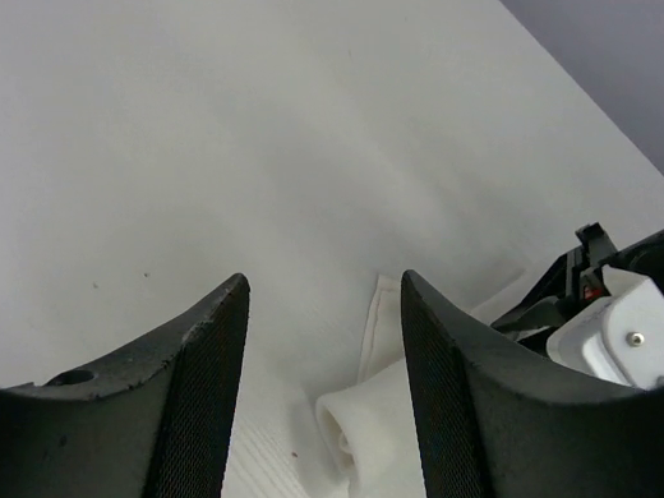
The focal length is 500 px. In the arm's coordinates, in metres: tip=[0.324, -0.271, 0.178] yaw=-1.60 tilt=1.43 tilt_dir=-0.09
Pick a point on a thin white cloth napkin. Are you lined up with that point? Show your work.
Thin white cloth napkin: pixel (364, 419)
Spot straight below the gripper: (210, 394)
Error right in the picture: about 0.091 m
Error up in the picture: about -0.009 m
Picture right, in the arm's axes = (cos(yaw), sin(yaw)) = (cos(-1.60), sin(-1.60)) = (-0.029, -1.000)
Picture up, in the arm's axes = (-sin(yaw), cos(yaw)) = (1.000, -0.029)
Move = error right * picture right + error up * picture up = 0.091 * (-0.029, -1.000) + (-0.009) * (1.000, -0.029) = (-0.012, -0.091) m
Goal = tip + move = (0.324, -0.271) + (-0.012, -0.091) = (0.312, -0.362) m
Length of the move = sqrt((-0.012)^2 + (-0.091)^2) = 0.092 m
Lined up (within 0.02 m)? 0.092 >= 0.02, so no
